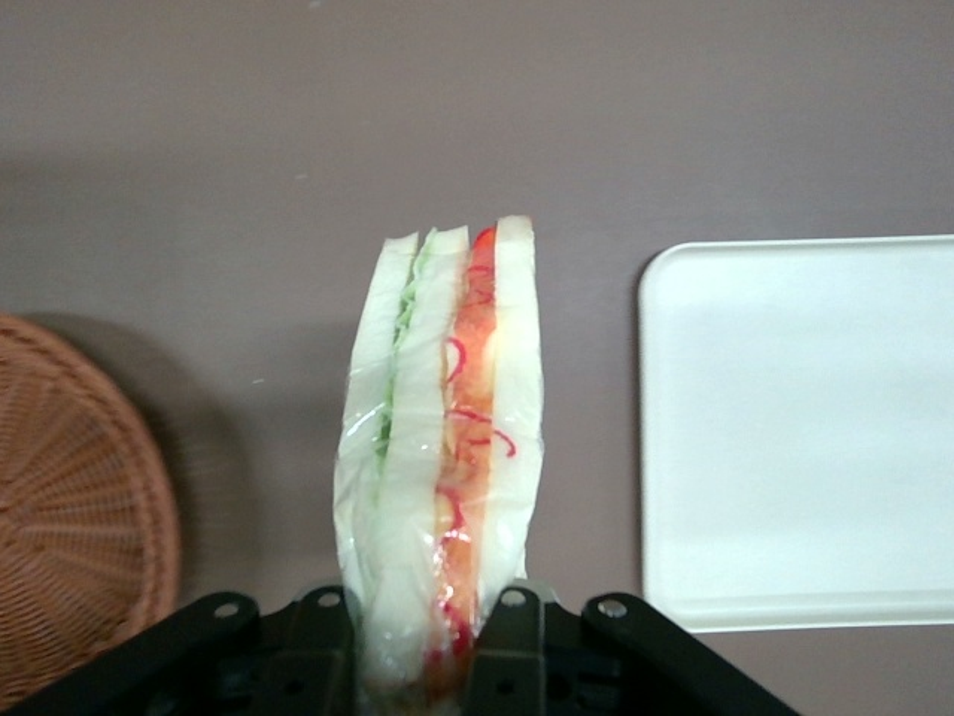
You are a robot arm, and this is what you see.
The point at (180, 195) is 0.00m above the table.
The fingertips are 0.23m off the table.
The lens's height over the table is 0.39m.
